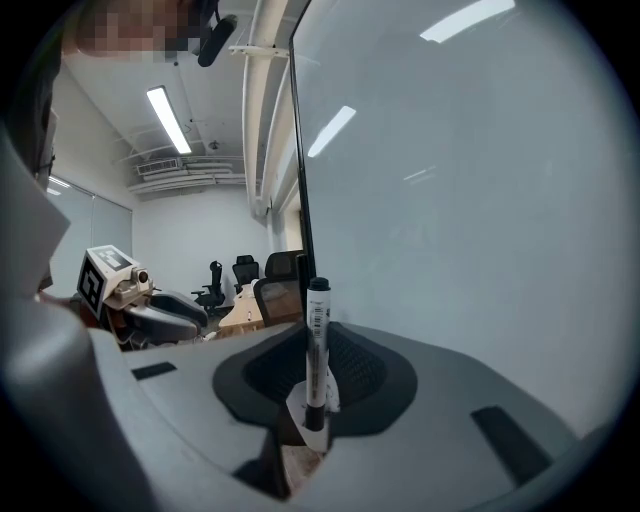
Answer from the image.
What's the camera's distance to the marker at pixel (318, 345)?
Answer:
4.0 inches
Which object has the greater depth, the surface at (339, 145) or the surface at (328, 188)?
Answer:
The surface at (328, 188)
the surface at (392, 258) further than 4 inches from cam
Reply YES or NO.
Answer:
NO
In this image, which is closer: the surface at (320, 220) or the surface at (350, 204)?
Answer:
The surface at (350, 204)
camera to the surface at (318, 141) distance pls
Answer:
5.5 inches
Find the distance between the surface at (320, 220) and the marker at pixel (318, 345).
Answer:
4.6 inches
